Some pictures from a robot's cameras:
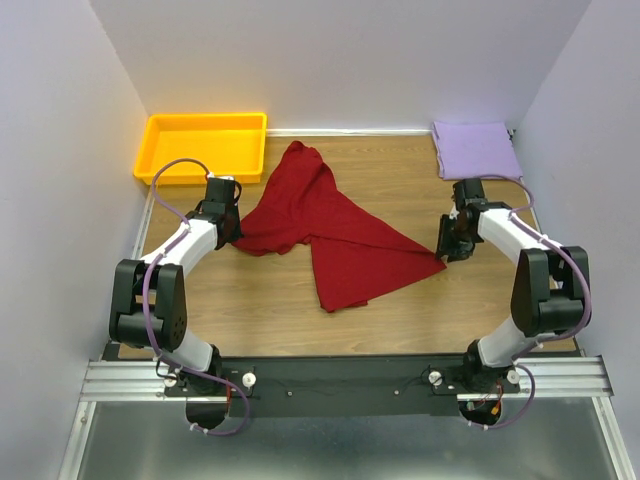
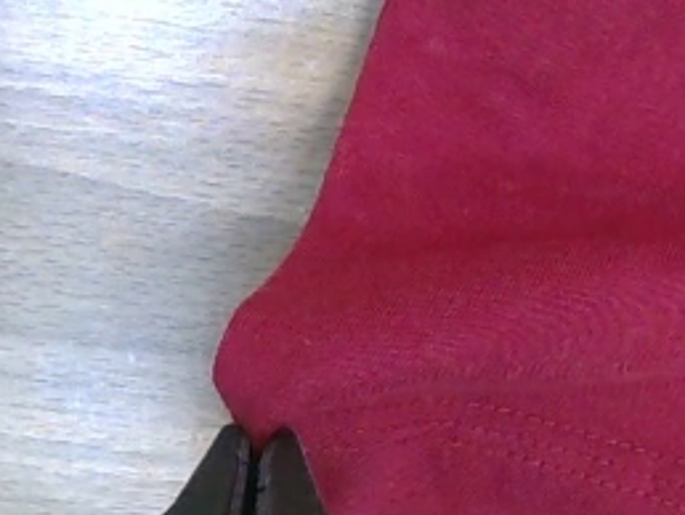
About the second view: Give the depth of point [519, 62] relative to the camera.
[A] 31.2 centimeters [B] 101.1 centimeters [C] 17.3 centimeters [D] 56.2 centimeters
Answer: [C]
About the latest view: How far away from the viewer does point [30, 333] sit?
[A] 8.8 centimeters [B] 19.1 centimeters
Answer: [B]
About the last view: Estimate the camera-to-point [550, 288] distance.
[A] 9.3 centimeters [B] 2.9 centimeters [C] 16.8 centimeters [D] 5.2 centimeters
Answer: [C]
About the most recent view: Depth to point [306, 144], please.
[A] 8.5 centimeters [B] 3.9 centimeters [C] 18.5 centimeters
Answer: [C]
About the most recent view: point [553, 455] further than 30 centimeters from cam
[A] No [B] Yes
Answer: [A]
